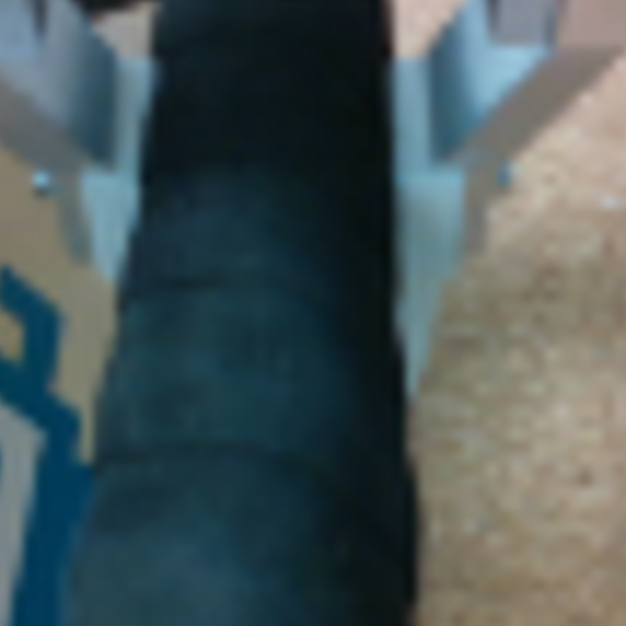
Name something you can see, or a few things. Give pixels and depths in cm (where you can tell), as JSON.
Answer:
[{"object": "dark band", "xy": [237, 527]}, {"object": "cork", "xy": [597, 527], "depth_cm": 25.1}]

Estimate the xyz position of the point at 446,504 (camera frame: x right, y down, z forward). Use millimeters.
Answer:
(29, 42, 267)

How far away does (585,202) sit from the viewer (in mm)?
296

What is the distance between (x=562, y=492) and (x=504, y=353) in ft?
0.125

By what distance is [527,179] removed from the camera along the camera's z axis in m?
0.305

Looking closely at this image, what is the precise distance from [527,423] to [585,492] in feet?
0.071

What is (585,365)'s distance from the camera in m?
0.272

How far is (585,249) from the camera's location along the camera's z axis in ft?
0.946

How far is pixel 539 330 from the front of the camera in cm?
28.1

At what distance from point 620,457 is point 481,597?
0.137 feet

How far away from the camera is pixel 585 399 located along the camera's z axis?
10.54 inches

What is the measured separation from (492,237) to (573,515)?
0.258 feet

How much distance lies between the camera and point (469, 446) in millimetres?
272

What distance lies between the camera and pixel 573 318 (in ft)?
0.917

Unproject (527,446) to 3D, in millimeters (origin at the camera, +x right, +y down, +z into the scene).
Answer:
(47, 29, 267)
